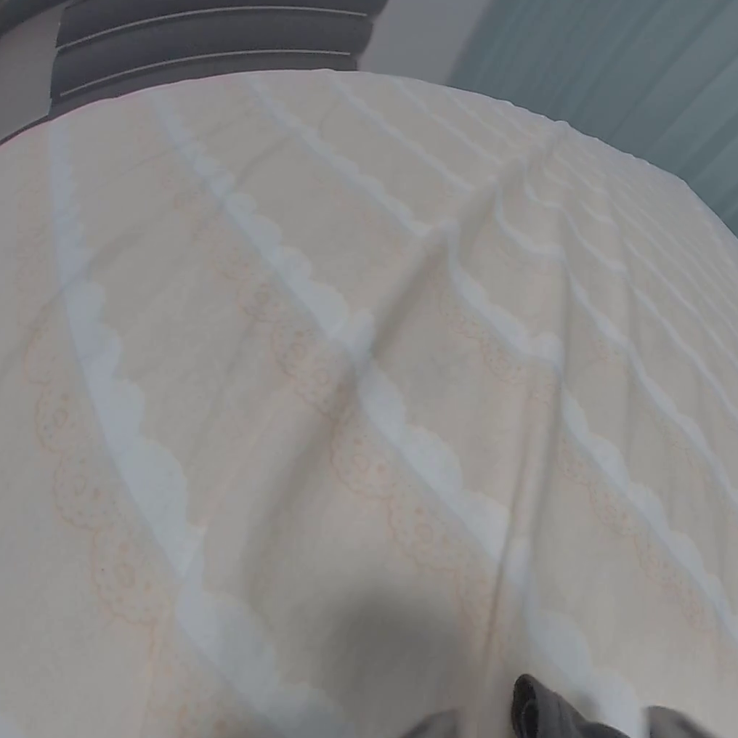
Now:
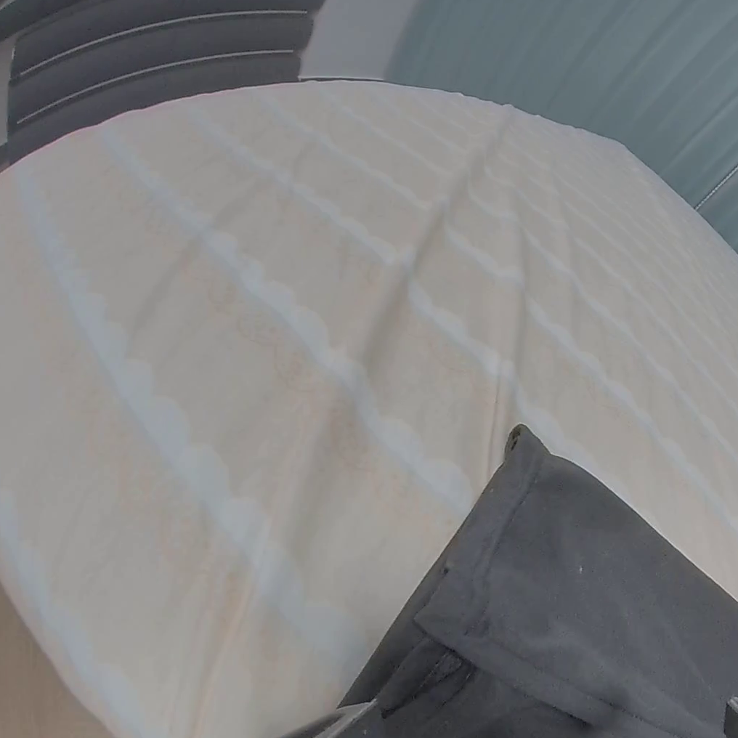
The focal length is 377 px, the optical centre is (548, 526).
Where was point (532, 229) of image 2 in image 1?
[578, 273]
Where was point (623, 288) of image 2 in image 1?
[693, 365]
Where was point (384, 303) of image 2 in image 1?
[297, 423]
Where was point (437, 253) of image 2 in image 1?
[420, 313]
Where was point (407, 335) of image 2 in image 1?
[327, 495]
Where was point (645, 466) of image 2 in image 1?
[705, 679]
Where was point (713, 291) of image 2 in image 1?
out of view
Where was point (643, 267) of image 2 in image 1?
[714, 332]
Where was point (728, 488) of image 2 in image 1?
out of view
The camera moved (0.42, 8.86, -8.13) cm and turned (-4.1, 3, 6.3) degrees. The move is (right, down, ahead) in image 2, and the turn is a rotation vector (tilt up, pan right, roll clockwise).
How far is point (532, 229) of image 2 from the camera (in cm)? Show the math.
Match in image 1: (578, 273)
Lens distortion: too large to triangulate
Depth ≈ 28.4 cm
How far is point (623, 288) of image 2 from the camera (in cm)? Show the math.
Match in image 1: (693, 365)
Lens distortion: too large to triangulate
Depth ≈ 33.0 cm
